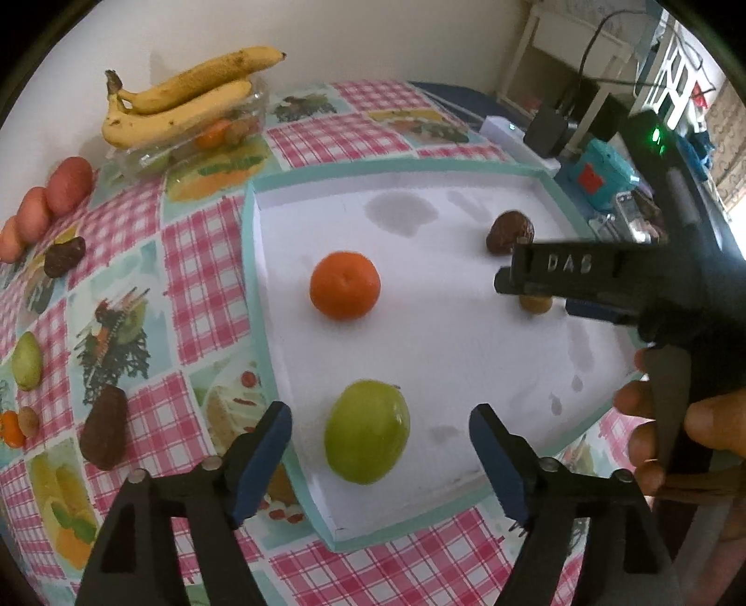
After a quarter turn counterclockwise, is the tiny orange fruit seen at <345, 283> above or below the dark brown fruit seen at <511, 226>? below
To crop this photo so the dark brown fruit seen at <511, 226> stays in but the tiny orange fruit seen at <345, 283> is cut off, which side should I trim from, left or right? left
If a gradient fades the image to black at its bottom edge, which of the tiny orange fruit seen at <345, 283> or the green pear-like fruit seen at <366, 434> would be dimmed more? the green pear-like fruit
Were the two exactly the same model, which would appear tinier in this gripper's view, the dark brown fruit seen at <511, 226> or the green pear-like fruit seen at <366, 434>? the dark brown fruit
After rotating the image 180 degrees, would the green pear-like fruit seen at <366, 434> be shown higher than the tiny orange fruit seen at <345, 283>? yes
